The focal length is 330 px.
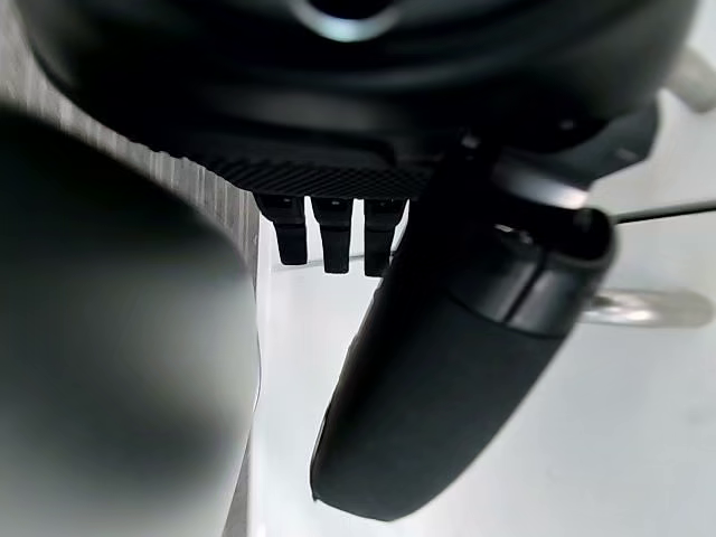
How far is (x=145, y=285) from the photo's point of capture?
0.08 metres

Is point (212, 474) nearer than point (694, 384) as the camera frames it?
Yes

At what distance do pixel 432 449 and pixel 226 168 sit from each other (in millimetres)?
73

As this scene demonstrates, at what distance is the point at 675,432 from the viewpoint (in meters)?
0.14

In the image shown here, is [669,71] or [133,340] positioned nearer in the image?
[669,71]

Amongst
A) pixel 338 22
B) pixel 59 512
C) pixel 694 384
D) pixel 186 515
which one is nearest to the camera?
pixel 338 22

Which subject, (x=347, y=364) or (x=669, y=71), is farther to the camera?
(x=347, y=364)

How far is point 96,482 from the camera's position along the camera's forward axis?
0.06 m

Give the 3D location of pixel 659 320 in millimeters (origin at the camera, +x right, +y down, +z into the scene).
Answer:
(117, 14, 138)

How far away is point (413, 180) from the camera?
0.243 feet

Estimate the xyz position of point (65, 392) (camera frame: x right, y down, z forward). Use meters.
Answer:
(-0.057, 0.019, 0.062)

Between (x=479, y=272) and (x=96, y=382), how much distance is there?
0.249 ft

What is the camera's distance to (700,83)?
0.12m

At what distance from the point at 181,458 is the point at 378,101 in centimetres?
9.0

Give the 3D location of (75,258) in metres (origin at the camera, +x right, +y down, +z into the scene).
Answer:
(-0.062, -0.006, 0.069)

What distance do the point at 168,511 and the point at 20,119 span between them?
100 mm

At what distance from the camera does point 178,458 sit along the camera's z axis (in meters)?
0.08

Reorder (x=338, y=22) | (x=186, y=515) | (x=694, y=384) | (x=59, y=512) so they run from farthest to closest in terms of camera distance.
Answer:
1. (x=694, y=384)
2. (x=186, y=515)
3. (x=59, y=512)
4. (x=338, y=22)

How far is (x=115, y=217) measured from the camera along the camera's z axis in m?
0.08

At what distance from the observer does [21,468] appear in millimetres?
58

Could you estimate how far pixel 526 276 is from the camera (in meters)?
0.04

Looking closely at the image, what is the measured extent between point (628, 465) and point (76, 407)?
0.20 metres

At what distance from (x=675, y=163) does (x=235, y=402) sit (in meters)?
0.18
